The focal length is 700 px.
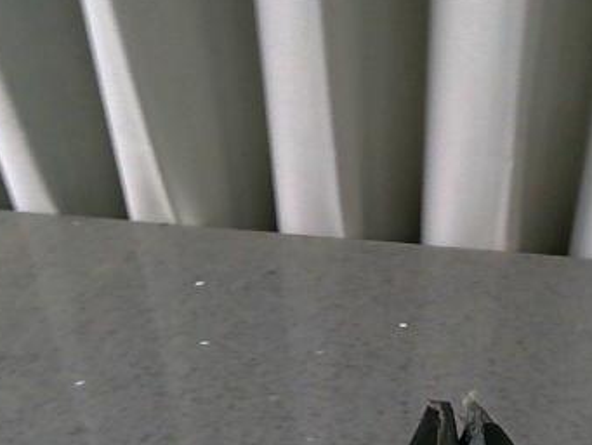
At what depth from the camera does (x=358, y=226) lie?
2.028 ft

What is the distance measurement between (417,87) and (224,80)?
0.158 metres

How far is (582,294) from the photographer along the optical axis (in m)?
0.520

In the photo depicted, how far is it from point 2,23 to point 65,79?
6.7 cm

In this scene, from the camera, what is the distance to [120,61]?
1.839 ft

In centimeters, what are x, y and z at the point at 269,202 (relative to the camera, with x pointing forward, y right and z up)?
(66.5, -2.3, 1.8)

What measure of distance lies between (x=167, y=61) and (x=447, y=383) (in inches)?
12.89

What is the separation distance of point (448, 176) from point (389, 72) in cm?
9.6

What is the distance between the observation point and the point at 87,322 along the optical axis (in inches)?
20.92

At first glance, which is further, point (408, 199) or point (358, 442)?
point (408, 199)

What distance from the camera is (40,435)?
43.2cm

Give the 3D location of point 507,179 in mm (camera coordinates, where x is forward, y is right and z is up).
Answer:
(549, 171, 35)

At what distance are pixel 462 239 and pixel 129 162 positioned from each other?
0.970ft

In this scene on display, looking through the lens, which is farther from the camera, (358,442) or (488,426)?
(358,442)

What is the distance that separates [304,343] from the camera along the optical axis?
49.1 centimetres

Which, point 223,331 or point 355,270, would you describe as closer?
point 223,331

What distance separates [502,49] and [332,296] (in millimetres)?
222

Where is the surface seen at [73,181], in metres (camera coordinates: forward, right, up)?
(0.680, -0.204, 0.036)

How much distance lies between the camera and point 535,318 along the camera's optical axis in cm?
49.7

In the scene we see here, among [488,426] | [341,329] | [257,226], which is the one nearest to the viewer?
[488,426]

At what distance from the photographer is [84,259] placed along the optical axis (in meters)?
0.612

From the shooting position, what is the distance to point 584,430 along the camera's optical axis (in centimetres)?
39.8

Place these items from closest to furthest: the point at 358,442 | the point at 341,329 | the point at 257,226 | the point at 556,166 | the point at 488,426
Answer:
1. the point at 488,426
2. the point at 358,442
3. the point at 341,329
4. the point at 556,166
5. the point at 257,226
